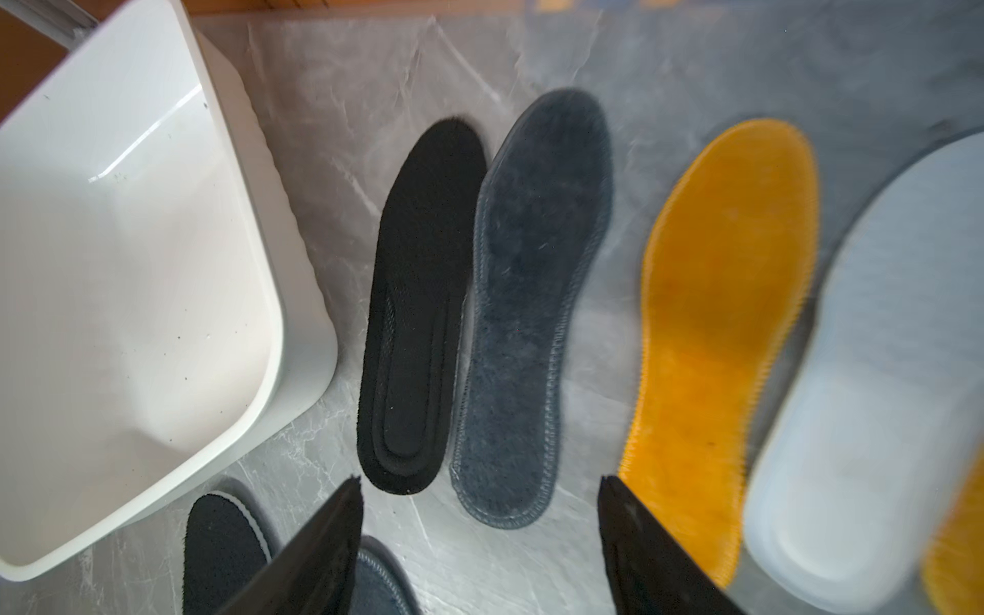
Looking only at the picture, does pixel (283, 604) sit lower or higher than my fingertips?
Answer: lower
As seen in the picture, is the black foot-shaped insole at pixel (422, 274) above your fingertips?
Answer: yes
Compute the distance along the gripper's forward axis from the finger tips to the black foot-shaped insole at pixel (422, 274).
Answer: approximately 160 mm
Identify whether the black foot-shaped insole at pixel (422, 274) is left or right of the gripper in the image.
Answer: left
